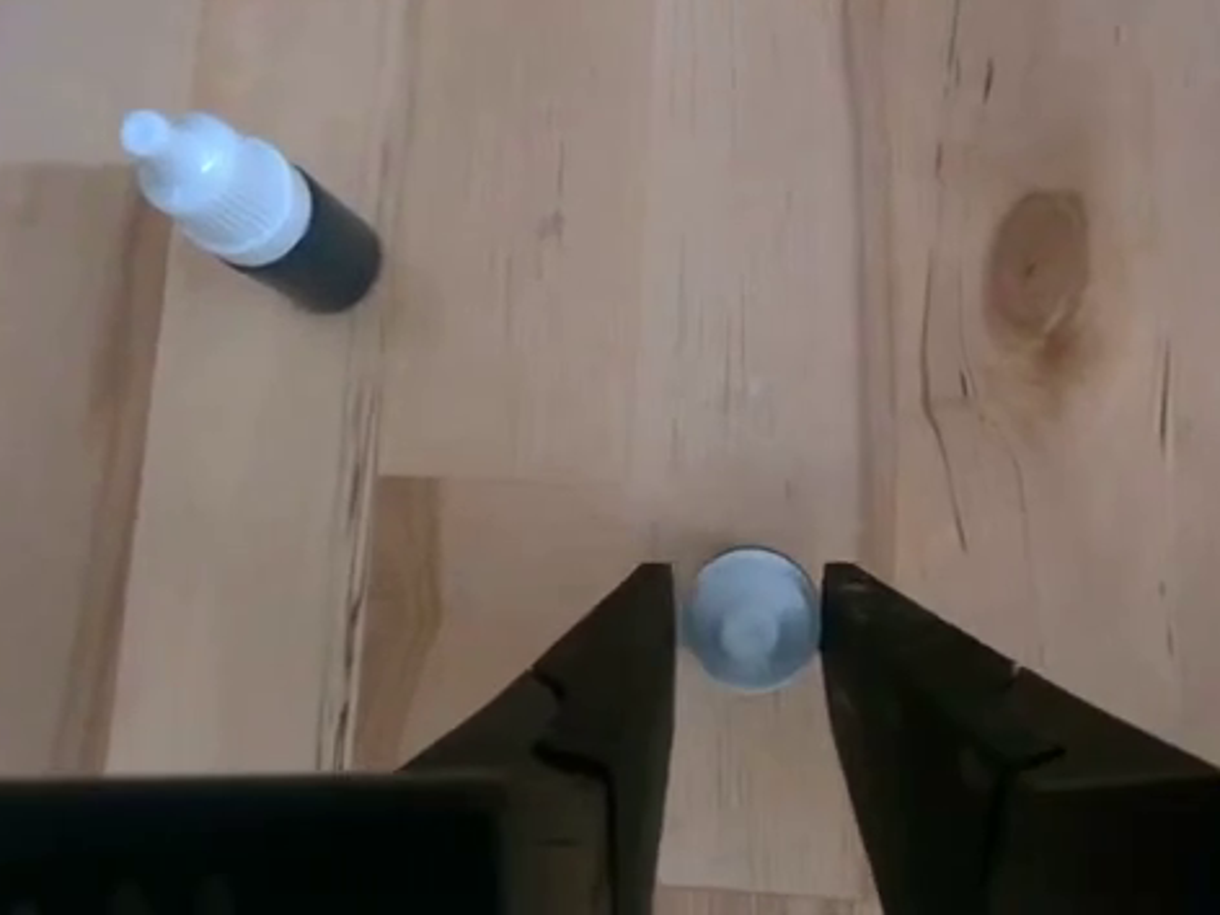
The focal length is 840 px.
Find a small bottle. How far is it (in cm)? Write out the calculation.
Position in the image: (244, 202)
Endpoints: (216, 254), (279, 152)
Size in pixels = √((279 − 216)² + (254 − 152)²) = 120 px
Real size ≈ 1.7 cm
Distance = focal length × real size / size in pixels = 840 × 1.7 / 120 = 11.9 cm
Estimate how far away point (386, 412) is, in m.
0.144
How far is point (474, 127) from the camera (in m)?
0.150
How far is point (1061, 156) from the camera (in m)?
0.140
